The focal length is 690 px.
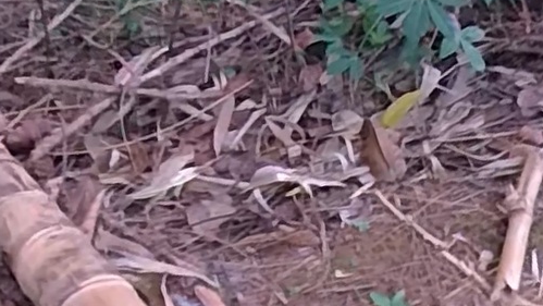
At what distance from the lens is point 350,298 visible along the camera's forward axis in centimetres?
78.4

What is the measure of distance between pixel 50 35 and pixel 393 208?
85.8 cm

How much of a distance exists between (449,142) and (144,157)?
482 mm

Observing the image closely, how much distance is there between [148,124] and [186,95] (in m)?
0.079

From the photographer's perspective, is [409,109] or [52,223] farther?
[409,109]

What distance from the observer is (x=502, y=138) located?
3.475ft

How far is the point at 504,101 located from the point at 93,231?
2.387 ft

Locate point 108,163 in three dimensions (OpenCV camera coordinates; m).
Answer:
(-0.250, 0.016, 1.073)

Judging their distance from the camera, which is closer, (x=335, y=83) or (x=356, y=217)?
(x=356, y=217)

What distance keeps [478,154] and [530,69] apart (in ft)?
1.047

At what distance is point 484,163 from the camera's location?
998 mm

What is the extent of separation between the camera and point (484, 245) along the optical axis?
33.10 inches

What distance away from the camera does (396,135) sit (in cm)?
104.3

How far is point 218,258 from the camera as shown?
0.827 m

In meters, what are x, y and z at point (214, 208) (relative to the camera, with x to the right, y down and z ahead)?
(-0.072, 0.071, 0.897)

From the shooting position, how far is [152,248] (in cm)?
82.1

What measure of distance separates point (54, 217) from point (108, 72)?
680 millimetres

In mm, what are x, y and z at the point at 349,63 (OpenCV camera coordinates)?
(132, -150, 1150)

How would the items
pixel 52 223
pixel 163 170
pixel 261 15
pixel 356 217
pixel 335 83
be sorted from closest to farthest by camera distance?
pixel 52 223
pixel 356 217
pixel 163 170
pixel 335 83
pixel 261 15

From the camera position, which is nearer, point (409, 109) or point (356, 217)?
point (356, 217)

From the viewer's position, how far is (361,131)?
43.52 inches

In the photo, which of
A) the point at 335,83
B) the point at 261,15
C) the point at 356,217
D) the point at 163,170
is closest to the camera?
the point at 356,217

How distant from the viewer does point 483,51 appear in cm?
125.6
